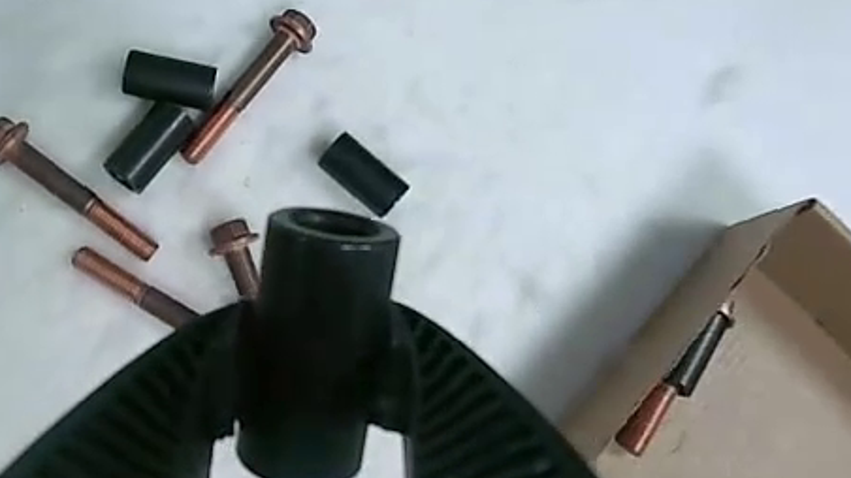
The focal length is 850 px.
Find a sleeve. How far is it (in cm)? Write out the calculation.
Location: (322, 305)
Edge pixels: (240, 345), (409, 351)
Apparent size = √((409 − 240)² + (351 − 345)²) = 169 px
Real size ≈ 2.4 cm
Depth = focal length × real size / apparent size = 850 × 2.4 / 169 = 12.1 cm
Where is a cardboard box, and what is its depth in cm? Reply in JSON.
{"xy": [833, 463], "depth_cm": 34.0}
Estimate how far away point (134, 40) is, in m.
0.33
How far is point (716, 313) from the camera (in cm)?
29.7
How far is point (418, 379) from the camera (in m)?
0.11
